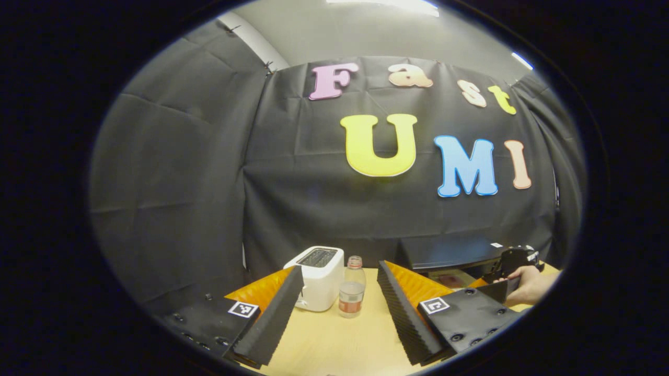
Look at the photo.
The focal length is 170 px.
**Question:** Which one is less deep in the scene, point <457, 115> or point <356, 69>?
**Answer:** I'd say point <457, 115>.

**Question:** Find which of point <345, 317> and point <351, 229> lies farther from the camera.
**Answer:** Point <351, 229> is the farther one.

**Question:** Which has the larger distance to the camera, point <238, 251> or point <404, 252>?
**Answer:** Point <238, 251>.

**Question:** Looking at this photo, what's the depth of point <450, 222>, in inches?
**Answer:** 23.4 in or so.

